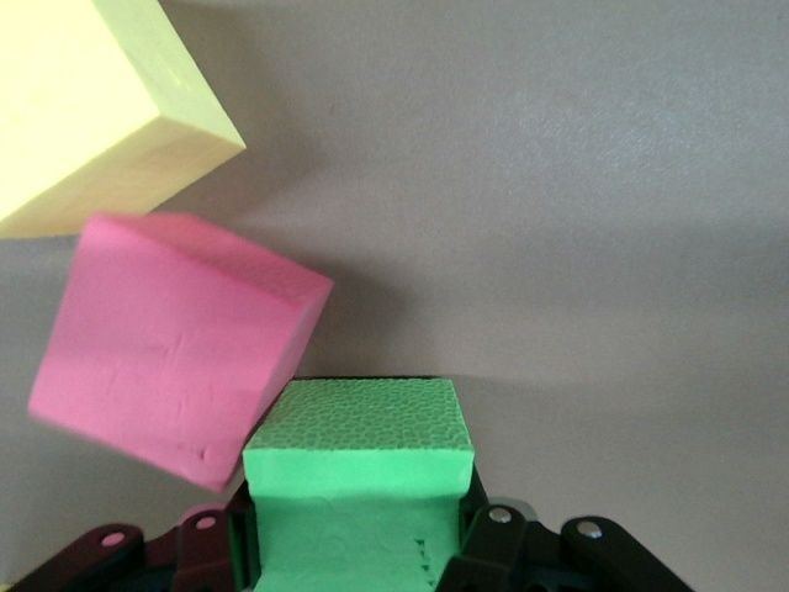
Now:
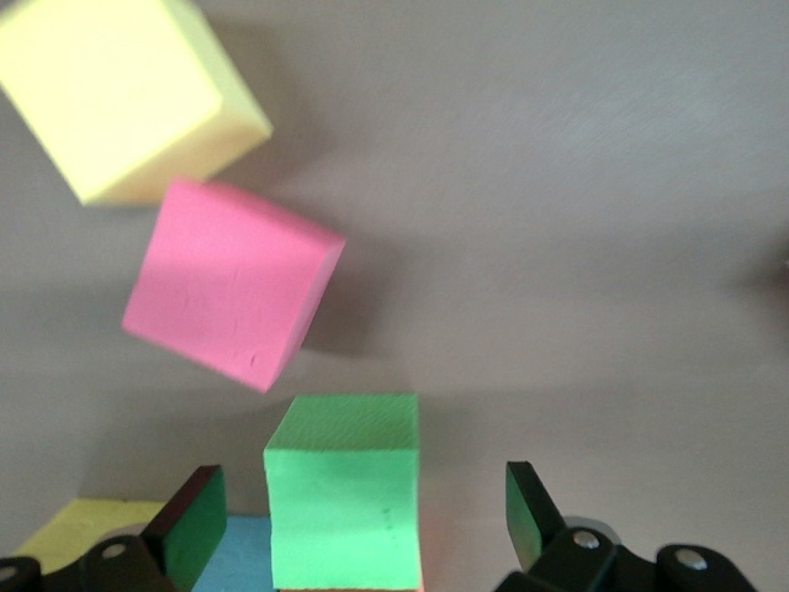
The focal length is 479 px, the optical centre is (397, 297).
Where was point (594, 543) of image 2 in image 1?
on the gripper
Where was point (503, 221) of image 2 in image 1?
[534, 258]
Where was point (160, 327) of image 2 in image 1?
[80, 410]
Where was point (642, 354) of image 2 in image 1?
[706, 423]
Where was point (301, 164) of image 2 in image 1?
[280, 186]
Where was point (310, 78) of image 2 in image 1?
[291, 78]
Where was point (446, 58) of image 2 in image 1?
[464, 52]
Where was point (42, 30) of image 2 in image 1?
out of view
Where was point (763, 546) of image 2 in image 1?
out of view
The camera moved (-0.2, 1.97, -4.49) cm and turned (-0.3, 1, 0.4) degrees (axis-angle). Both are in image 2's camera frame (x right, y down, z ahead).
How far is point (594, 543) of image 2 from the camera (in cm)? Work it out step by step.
Match in image 1: it moves with the camera, so can't triangulate
Depth by eye ~ 10.2 cm
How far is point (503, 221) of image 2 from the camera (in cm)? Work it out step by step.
Match in image 1: (534, 258)
Lens distortion: small
Without the rotation = (534, 258) rotated by (0.3, -1, -0.4) degrees = (525, 255)
Disparity in y = 255 - 221 = 34 px
Pixels from centre = 255 - 297 = -42 px
Depth = (focal length * move down - pixels from centre * move ahead) / disparity = (479 * 1.97 - (-42) * (-4.49)) / 34 = (943.63 - 188.58) / 34 = 755.05 / 34 = 22.2 cm
